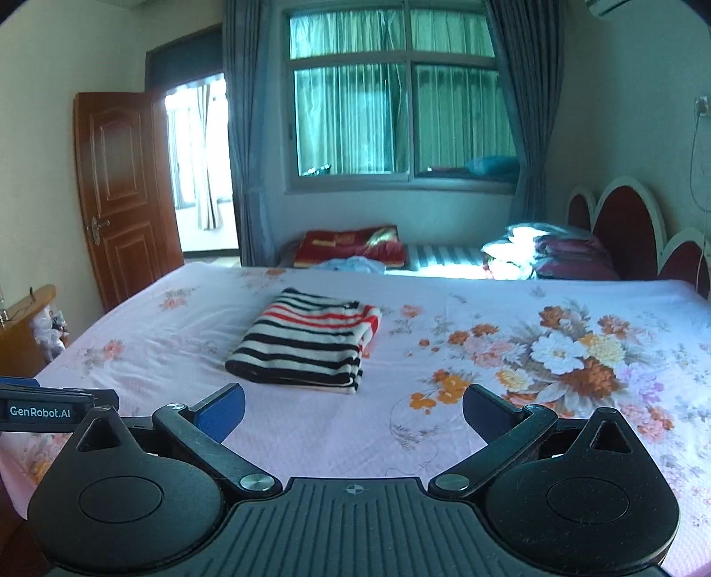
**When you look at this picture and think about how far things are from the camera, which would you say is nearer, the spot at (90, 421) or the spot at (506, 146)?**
Closer: the spot at (90, 421)

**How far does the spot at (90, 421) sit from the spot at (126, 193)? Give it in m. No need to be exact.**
They're about 2.6 m apart.

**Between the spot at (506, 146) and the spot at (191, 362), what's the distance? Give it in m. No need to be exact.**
About 2.4 m, straight-line.

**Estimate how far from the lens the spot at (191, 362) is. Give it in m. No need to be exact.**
It's about 0.6 m away.

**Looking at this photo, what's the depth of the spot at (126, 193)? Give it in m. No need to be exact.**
Approximately 1.9 m.

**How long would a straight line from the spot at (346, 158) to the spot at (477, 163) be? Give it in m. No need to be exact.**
~1.0 m

